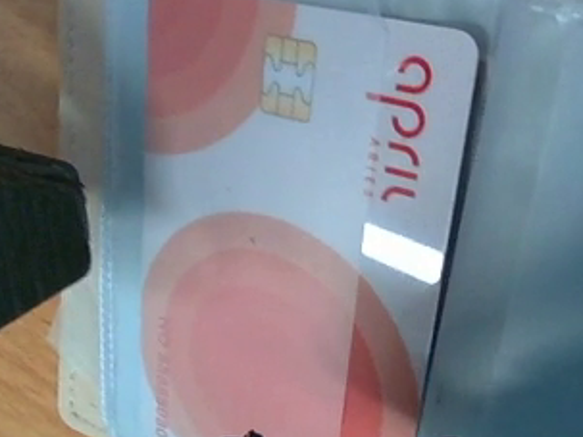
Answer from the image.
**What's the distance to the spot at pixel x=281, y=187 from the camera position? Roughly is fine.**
0.11 m

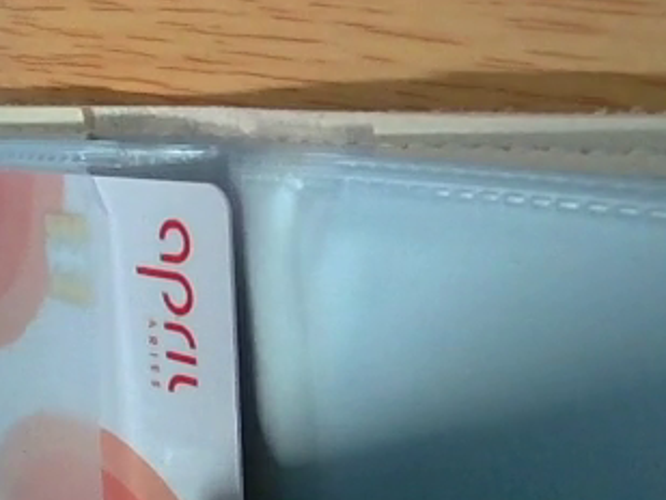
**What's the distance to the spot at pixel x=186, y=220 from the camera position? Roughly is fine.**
0.09 m

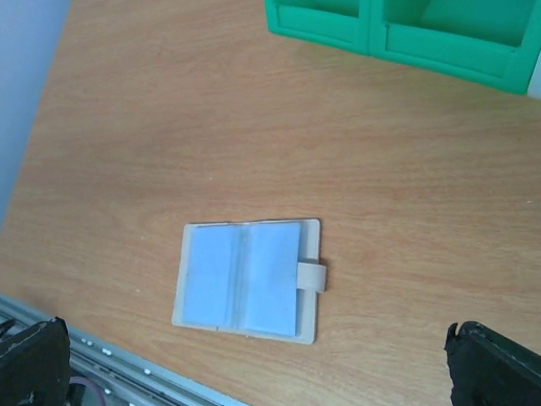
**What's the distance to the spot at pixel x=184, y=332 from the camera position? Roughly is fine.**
0.41 m

